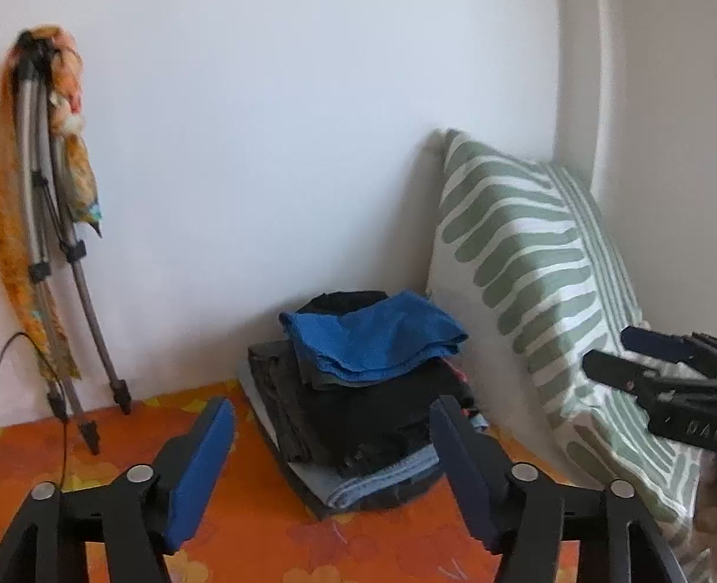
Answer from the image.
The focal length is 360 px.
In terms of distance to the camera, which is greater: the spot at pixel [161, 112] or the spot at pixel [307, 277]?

the spot at pixel [307, 277]

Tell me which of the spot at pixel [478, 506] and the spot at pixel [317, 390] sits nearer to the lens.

the spot at pixel [478, 506]

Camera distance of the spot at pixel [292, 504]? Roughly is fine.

34 cm

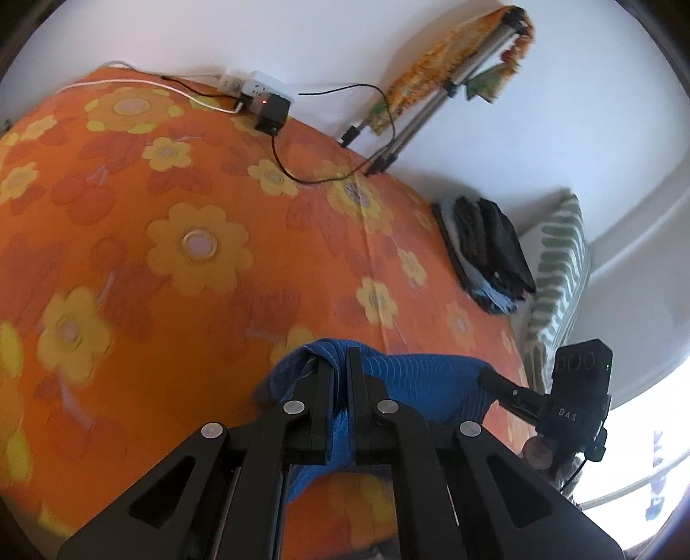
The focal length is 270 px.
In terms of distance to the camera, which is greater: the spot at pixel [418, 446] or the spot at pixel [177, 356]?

the spot at pixel [177, 356]

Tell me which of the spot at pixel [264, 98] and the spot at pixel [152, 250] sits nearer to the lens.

the spot at pixel [152, 250]

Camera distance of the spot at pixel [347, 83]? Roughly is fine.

39 cm

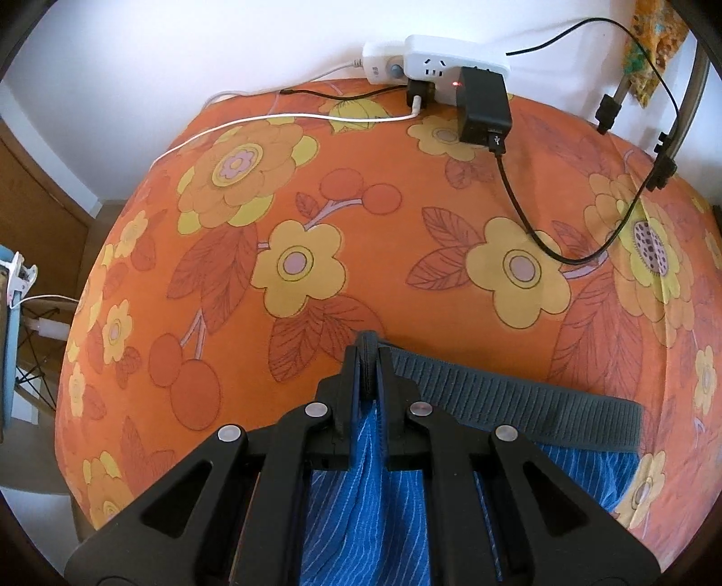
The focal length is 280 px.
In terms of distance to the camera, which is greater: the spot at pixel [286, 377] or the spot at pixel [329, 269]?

the spot at pixel [329, 269]

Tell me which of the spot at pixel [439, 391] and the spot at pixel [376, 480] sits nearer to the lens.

the spot at pixel [376, 480]

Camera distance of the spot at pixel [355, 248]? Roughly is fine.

17 cm

